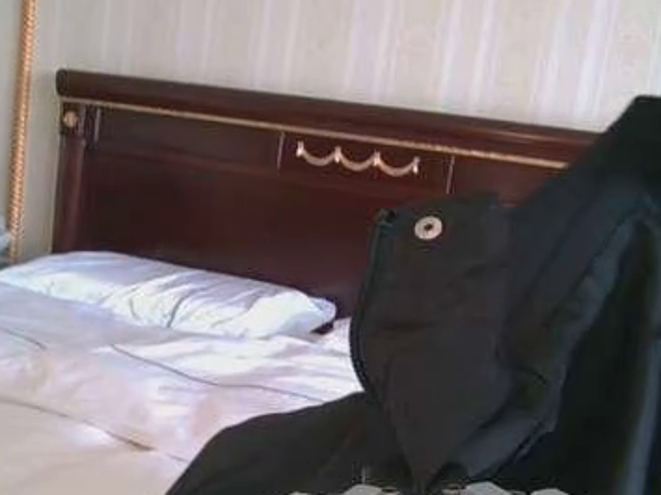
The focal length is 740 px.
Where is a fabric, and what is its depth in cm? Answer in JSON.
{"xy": [149, 293], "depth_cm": 180.3}
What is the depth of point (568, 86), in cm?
182.9
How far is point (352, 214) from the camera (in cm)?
199.5
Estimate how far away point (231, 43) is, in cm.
210.1
